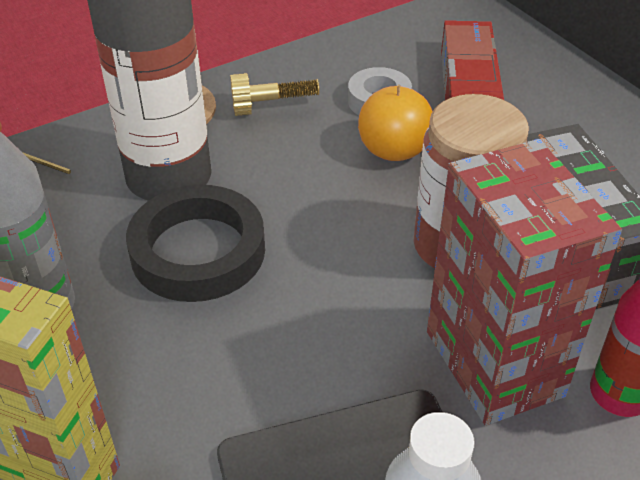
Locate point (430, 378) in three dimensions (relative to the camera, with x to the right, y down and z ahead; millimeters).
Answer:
(78, 98, 619)

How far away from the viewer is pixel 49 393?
461 millimetres

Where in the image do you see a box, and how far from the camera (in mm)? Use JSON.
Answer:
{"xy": [517, 277], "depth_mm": 488}

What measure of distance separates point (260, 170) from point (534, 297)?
0.34 metres

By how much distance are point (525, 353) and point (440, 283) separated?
3.17 inches

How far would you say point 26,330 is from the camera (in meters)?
0.44

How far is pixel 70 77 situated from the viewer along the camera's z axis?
194.9cm

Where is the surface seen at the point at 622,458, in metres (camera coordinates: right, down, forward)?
(0.198, 0.143, 0.574)

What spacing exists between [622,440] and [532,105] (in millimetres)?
373

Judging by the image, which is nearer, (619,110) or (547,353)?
(547,353)

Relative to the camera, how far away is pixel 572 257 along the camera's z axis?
493mm

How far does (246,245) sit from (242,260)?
1.6 cm

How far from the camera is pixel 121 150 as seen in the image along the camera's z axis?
0.73 m

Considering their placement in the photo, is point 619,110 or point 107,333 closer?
point 107,333

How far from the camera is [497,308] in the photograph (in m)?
0.52

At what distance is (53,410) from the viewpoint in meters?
0.47

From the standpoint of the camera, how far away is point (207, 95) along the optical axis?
85.4 centimetres

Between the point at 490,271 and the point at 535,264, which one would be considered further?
the point at 490,271
